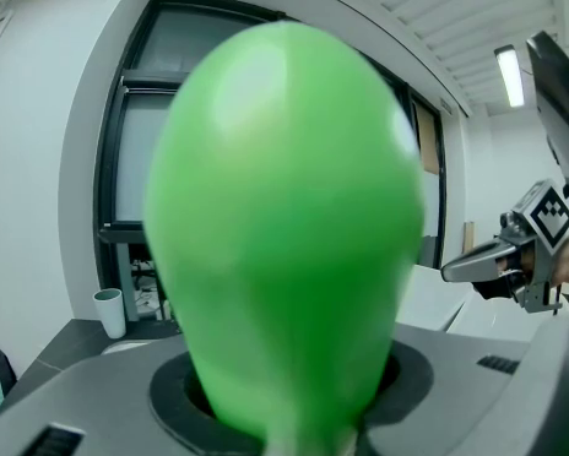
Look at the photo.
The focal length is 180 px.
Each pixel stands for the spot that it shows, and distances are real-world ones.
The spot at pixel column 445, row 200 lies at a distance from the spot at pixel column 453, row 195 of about 5 in.
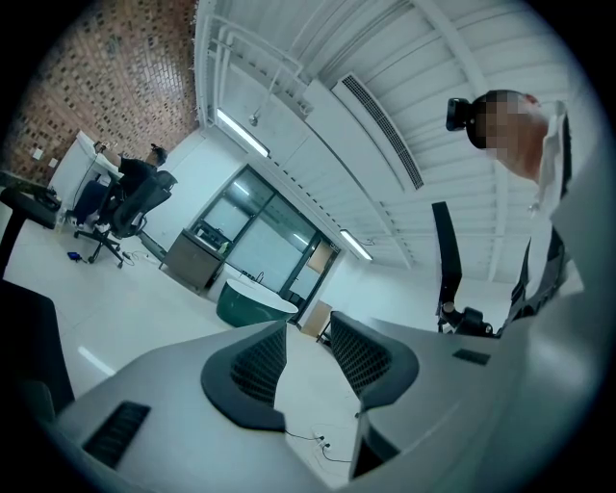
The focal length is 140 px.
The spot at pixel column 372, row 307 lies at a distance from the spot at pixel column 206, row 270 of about 145 in.
